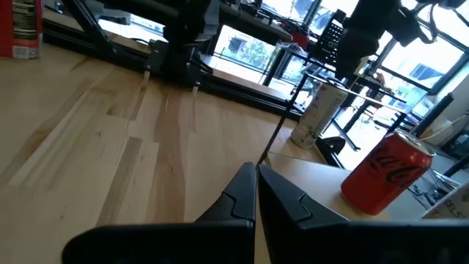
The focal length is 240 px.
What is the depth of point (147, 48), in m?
0.64
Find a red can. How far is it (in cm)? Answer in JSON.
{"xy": [396, 162], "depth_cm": 30.0}
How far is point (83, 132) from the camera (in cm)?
31.8
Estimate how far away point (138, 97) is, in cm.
43.7
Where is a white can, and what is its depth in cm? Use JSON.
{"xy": [330, 96], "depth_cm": 47.5}
